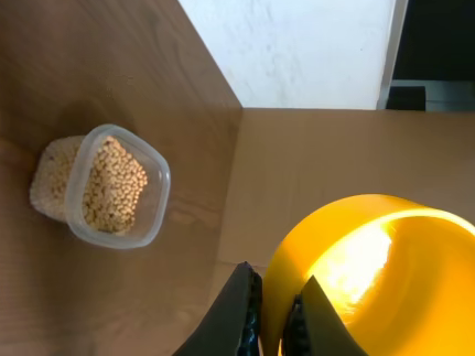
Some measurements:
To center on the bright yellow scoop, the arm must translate right.
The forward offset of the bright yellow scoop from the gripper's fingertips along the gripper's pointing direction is 2.9 centimeters.
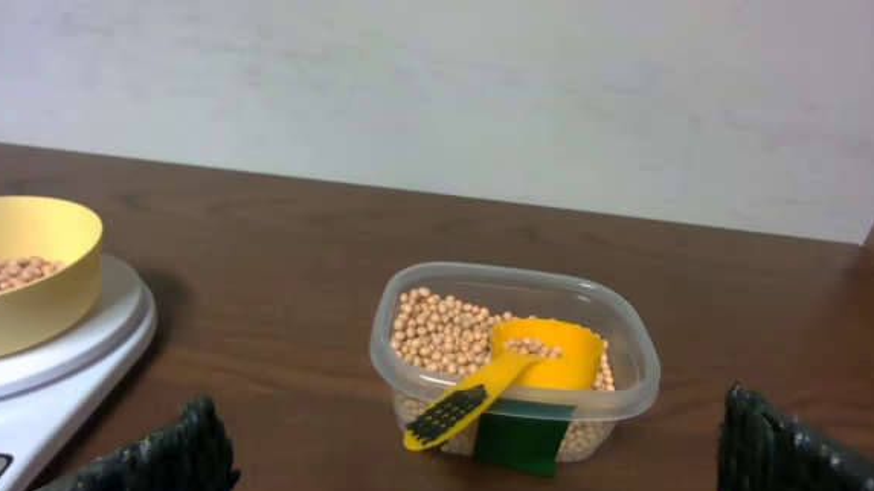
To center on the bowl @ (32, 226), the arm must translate left.
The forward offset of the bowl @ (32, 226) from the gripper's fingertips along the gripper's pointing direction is 22.2 centimeters.
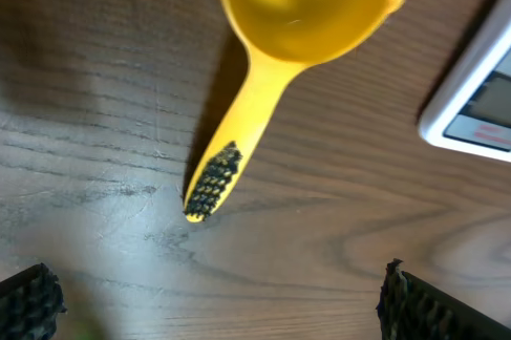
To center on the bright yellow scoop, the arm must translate right.
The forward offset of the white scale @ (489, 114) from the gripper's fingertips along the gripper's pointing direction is 10.5 centimeters.
